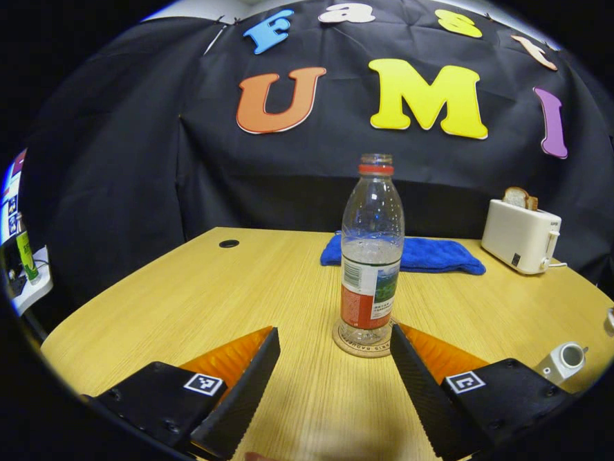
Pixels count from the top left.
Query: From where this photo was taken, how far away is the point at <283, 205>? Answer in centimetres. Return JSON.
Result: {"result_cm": 61.7}
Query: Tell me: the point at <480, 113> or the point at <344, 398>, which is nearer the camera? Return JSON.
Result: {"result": "point at <344, 398>"}
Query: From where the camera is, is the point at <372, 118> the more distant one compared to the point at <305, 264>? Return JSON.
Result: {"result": true}
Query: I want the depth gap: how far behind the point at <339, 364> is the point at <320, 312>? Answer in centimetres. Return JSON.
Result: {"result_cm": 8.9}
